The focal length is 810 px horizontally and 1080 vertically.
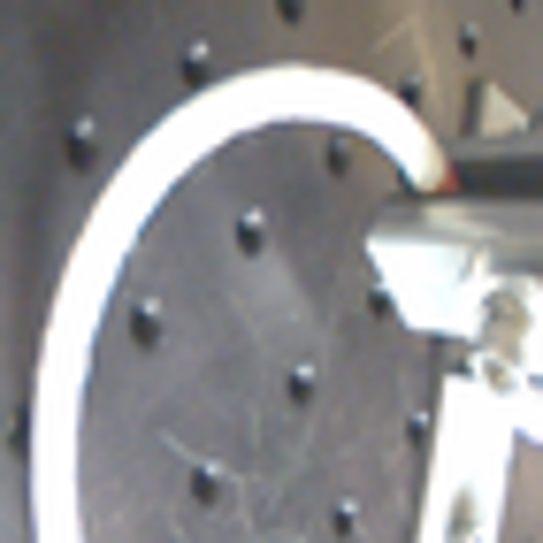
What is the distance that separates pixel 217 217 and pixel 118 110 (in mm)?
24

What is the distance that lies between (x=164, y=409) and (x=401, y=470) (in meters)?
0.061

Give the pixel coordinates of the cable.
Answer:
(80, 294)

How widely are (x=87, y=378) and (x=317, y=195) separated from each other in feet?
0.184

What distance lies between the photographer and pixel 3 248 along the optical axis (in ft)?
0.401

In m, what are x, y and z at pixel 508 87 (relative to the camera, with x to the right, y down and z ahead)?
(0.062, -0.035, 0.203)

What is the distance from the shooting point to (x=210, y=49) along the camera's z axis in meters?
0.147

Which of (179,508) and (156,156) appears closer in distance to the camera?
(156,156)

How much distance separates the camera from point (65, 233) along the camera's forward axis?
5.06 inches

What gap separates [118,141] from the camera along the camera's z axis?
0.135m

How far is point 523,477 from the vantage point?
205mm

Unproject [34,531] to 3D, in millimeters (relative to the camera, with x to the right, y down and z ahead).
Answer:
(-38, 31, 124)

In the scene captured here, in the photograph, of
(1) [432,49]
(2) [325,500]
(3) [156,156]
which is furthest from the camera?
(1) [432,49]

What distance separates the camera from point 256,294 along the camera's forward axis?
153mm

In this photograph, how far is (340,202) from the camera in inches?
6.53

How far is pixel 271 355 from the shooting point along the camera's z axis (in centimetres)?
15.5

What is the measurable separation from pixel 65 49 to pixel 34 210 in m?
0.021

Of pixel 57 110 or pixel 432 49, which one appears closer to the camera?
pixel 57 110
